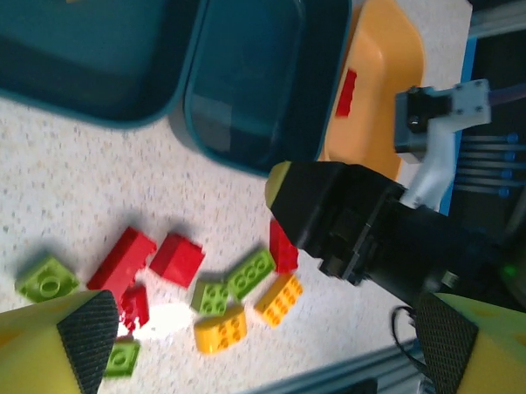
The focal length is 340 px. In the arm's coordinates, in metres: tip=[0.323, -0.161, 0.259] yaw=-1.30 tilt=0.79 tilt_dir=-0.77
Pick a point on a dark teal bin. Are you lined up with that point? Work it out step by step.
Dark teal bin: at (247, 45)
Going straight down, the gripper lands at: (74, 200)
Offset right in the image: about 0.175 m
Offset up in the image: about 0.154 m
Image right, in the arm's axes = (cos(yaw), sin(yaw)) = (cos(-1.30), sin(-1.30)) = (0.267, -0.964)
Image up, in the arm's axes = (-sin(yaw), cos(yaw)) = (0.964, 0.267)
Move = offset right * image right + offset up * image up = 0.175 * (0.267, -0.964) + 0.154 * (0.964, 0.267) = (0.195, -0.128) m
Goal = tip + move = (0.323, -0.161) + (0.195, -0.128) = (0.518, -0.289) m
Length of the move = sqrt(0.195^2 + (-0.128)^2) = 0.233 m
Lined up (within 0.02 m)? 0.233 >= 0.02, so no
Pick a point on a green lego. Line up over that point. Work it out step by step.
Green lego: at (47, 281)
Going straight down, the gripper lands at: (74, 200)
Offset right in the image: about -0.026 m
Offset up in the image: about -0.057 m
Image right, in the arm's axes = (cos(yaw), sin(yaw)) = (cos(-1.30), sin(-1.30)) = (0.267, -0.964)
Image up, in the arm's axes = (-sin(yaw), cos(yaw)) = (0.964, 0.267)
Move = offset right * image right + offset up * image up = -0.026 * (0.267, -0.964) + (-0.057) * (0.964, 0.267) = (-0.062, 0.010) m
Goal = tip + move = (0.323, -0.161) + (-0.062, 0.010) = (0.261, -0.151) m
Length of the move = sqrt((-0.062)^2 + 0.010^2) = 0.063 m
Lined up before moving (within 0.02 m)? 0.063 >= 0.02, so no
